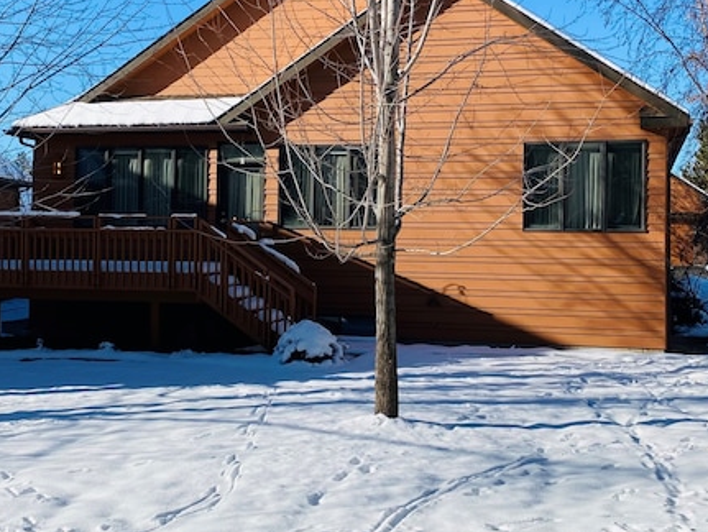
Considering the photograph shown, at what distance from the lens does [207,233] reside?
1146 cm

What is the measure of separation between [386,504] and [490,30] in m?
8.83

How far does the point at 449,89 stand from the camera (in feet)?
41.1

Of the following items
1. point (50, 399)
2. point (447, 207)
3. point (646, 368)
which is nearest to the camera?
point (50, 399)

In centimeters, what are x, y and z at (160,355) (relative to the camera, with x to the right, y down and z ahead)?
(-288, 132, 1175)

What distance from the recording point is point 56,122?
1424 cm

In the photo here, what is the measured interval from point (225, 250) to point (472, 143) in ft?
14.2

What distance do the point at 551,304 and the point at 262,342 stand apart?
15.0 feet

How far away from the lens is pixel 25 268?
12.1 meters

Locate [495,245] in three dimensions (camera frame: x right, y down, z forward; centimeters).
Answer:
(229, -34, 1248)

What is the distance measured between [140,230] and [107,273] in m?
0.83

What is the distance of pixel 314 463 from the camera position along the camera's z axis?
6.29 metres

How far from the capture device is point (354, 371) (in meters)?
10.1

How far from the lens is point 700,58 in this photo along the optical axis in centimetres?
1155

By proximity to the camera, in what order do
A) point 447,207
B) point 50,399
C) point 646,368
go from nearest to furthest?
point 50,399 → point 646,368 → point 447,207

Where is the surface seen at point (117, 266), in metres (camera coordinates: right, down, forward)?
(-3.59, 0.00, 11.90)

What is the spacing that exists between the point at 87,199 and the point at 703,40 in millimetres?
10903

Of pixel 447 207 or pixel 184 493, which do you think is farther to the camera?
pixel 447 207

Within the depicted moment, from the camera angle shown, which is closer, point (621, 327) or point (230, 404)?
point (230, 404)

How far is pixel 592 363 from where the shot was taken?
10.9 m

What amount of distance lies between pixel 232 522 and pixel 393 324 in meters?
2.82

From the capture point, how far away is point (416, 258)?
505 inches

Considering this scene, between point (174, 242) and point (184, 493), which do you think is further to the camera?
point (174, 242)
